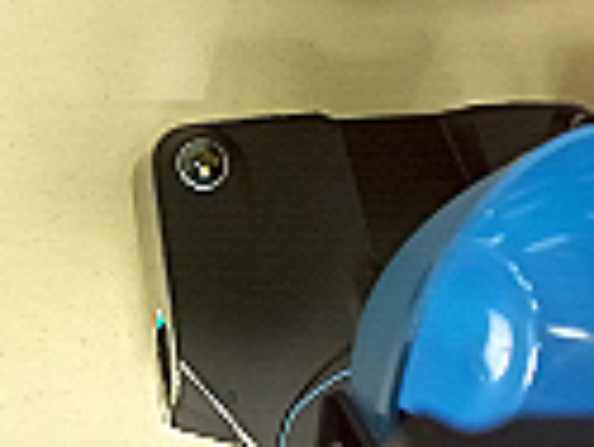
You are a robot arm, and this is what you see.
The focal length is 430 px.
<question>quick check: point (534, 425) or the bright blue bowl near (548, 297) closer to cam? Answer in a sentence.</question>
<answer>When point (534, 425) and the bright blue bowl near (548, 297) are compared by distance to the camera, the closer is point (534, 425).</answer>
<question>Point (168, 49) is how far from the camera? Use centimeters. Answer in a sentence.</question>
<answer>Point (168, 49) appears at a camera distance of 78.3 centimeters.</answer>
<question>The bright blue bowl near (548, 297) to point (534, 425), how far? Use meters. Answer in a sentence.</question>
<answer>The straight-line distance between the bright blue bowl near (548, 297) and point (534, 425) is 0.094 meters.</answer>
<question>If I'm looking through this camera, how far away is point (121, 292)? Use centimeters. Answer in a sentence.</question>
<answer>The camera sees point (121, 292) at a depth of 69.7 centimeters.</answer>
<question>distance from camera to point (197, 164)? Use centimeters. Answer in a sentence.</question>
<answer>Point (197, 164) appears at a camera distance of 45.0 centimeters.</answer>
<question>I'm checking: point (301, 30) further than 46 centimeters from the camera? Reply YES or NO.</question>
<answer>YES.</answer>
